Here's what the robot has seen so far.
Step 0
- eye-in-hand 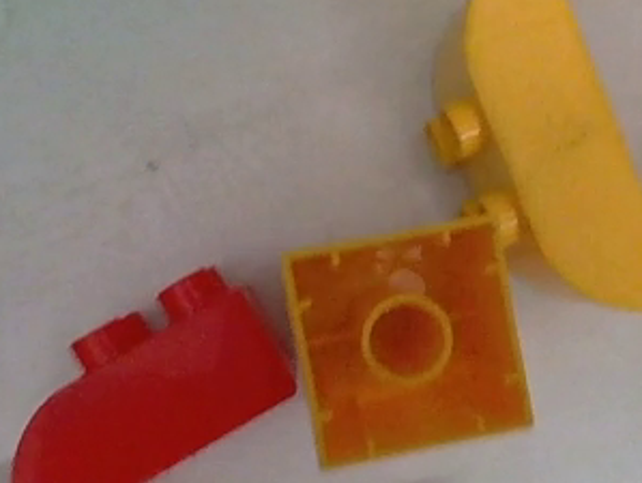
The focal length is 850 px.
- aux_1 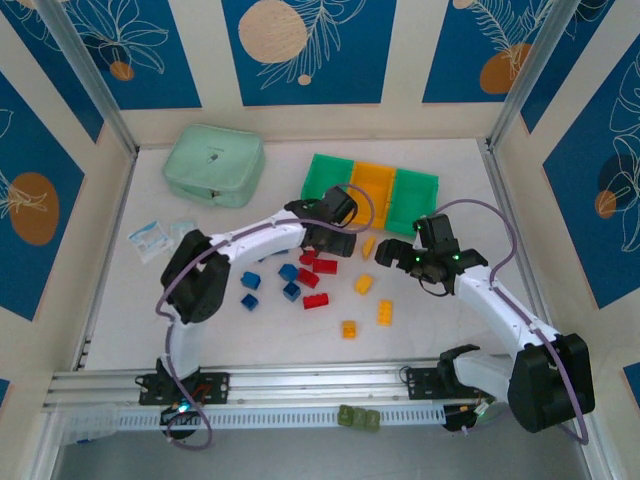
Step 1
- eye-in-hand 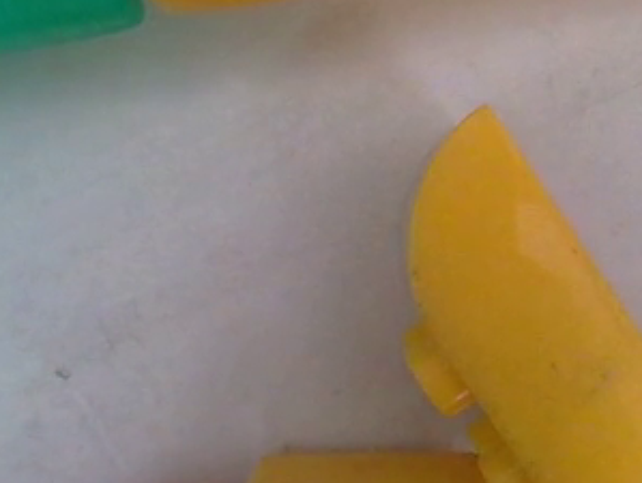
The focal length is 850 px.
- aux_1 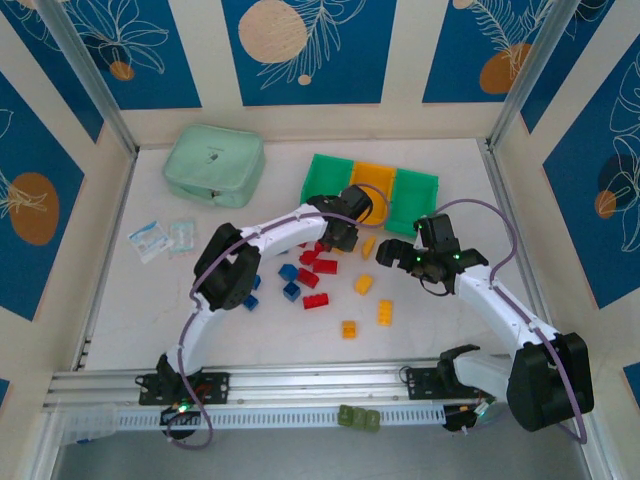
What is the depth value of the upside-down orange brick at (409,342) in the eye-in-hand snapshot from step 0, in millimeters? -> 124 mm.
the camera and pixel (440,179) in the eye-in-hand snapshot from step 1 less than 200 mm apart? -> Yep.
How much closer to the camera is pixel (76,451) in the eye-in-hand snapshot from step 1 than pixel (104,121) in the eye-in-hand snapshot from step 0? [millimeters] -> 32 mm.
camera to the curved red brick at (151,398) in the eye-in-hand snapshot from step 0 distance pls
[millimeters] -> 128 mm.
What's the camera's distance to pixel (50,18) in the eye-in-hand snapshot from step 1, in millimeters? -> 93 mm.
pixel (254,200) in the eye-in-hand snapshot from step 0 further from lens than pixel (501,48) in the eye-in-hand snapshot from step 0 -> Yep.
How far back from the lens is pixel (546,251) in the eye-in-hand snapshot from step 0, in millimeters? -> 131 mm.
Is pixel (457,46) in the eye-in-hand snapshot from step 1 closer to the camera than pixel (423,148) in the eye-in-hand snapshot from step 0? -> Yep.
